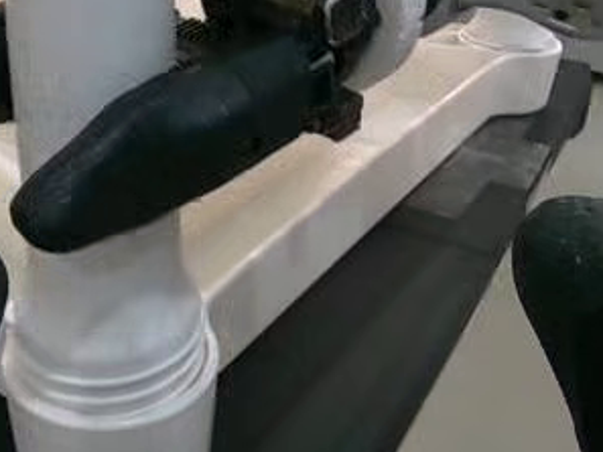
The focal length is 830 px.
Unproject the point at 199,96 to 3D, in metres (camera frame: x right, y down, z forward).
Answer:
(-0.021, -0.026, 0.166)

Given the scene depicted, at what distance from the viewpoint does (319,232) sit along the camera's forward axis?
0.304 m

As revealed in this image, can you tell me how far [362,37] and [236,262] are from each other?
85mm

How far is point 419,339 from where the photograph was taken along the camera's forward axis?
30.0cm

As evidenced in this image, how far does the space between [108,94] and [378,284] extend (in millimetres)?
182

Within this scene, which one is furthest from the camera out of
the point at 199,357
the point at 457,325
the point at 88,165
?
the point at 457,325

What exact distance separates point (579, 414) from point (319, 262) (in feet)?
0.730

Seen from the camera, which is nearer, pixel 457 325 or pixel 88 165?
pixel 88 165

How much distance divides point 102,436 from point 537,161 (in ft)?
0.981

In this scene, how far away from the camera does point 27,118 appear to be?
0.173m

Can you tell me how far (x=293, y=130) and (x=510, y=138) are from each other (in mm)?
297

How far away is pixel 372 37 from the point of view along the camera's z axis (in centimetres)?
20.8

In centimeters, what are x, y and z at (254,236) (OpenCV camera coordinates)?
(-1.6, 0.3, 27.0)

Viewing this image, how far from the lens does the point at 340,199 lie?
0.311 m

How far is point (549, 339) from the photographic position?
0.097 metres

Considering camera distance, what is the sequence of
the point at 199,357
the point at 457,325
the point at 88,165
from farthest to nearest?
the point at 457,325
the point at 199,357
the point at 88,165

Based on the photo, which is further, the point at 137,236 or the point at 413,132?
the point at 413,132

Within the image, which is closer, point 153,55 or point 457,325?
point 153,55

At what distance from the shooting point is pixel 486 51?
465 millimetres

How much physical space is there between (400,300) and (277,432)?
0.085 meters

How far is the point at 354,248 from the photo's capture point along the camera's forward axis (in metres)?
0.349

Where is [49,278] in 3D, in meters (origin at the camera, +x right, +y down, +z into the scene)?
(-0.059, 0.012, 0.189)

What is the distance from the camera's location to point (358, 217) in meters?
0.335
